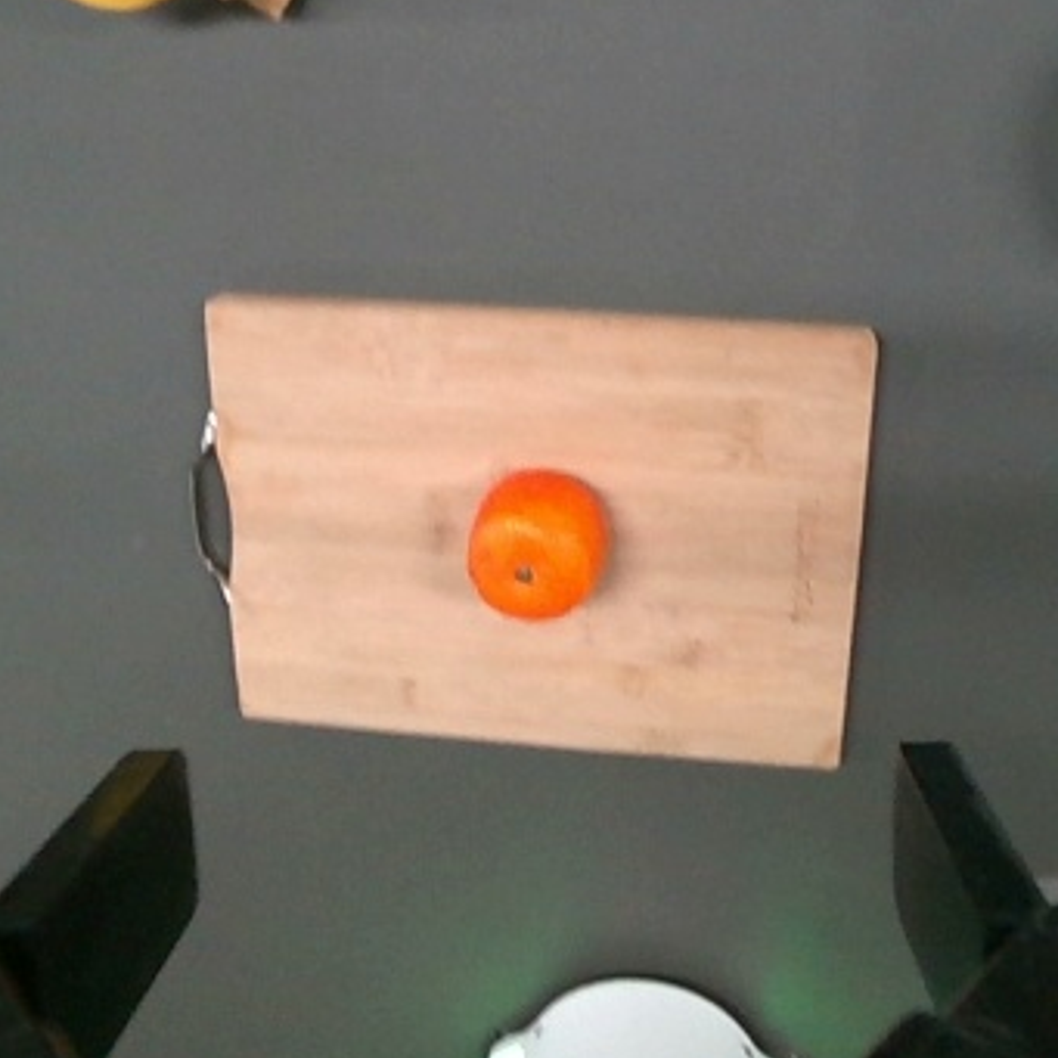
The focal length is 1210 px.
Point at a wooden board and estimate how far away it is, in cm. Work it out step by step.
Pixel: (370, 420)
Edge pixels: (233, 515), (858, 548)
Size in the image = sqrt((858 - 233)**2 + (548 - 515)**2) = 626 px
Actual size ~ 32.4 cm
Depth = focal length * actual size / size in the image = 1210 * 32.4 / 626 = 62.6 cm
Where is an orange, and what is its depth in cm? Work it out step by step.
Pixel: (541, 525)
Edge pixels: (538, 470), (538, 618)
Size in the image = 618 - 470 = 148 px
Actual size ~ 7.1 cm
Depth = focal length * actual size / size in the image = 1210 * 7.1 / 148 = 58.0 cm
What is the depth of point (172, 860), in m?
0.145
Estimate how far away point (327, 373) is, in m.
0.602
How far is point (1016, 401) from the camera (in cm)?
57.9
